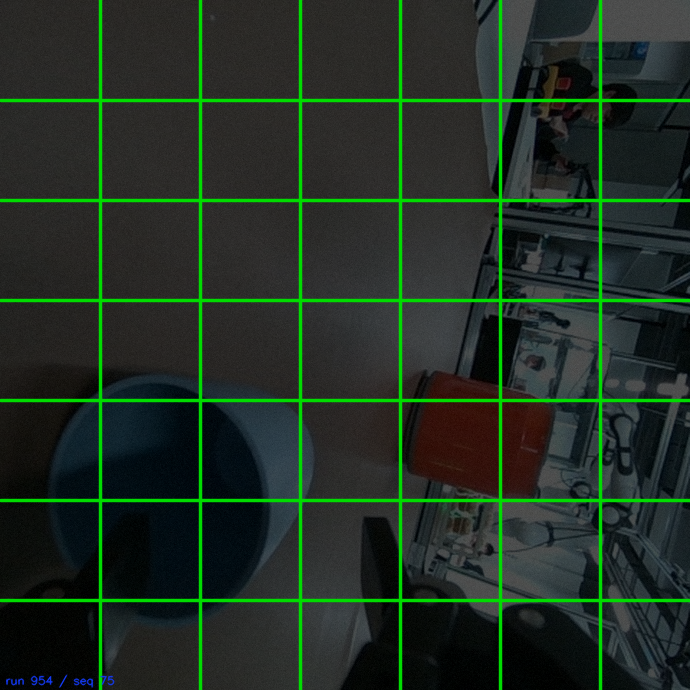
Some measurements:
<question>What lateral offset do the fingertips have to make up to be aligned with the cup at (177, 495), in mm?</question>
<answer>39mm to the left</answer>
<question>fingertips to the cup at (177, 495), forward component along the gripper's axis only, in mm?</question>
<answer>~76mm</answer>
